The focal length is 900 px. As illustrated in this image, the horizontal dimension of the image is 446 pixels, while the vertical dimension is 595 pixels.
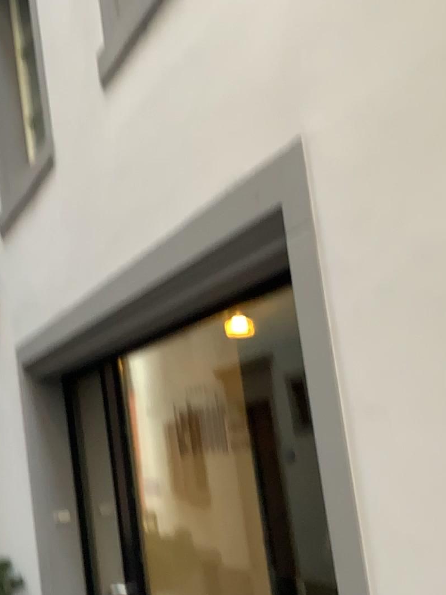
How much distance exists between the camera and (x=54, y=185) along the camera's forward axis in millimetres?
4501

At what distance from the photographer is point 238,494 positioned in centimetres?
484

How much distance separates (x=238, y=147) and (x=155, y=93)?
2.45ft

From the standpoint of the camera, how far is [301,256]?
2398 millimetres

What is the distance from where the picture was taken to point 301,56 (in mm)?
2320

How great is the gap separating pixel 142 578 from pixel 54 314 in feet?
4.73

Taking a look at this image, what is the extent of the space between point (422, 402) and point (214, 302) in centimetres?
136

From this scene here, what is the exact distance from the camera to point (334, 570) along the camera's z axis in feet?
7.59

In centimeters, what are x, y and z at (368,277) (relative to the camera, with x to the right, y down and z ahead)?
(34, -5, 211)

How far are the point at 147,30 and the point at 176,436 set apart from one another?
222 cm

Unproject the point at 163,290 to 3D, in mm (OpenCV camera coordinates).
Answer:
(-225, -28, 3395)

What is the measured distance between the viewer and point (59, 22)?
13.8 feet

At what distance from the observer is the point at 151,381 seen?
4770mm

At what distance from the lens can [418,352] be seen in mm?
1969

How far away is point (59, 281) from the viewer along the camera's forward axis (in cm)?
449

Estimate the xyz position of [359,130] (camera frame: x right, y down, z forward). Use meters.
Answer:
(0.32, -0.38, 2.11)
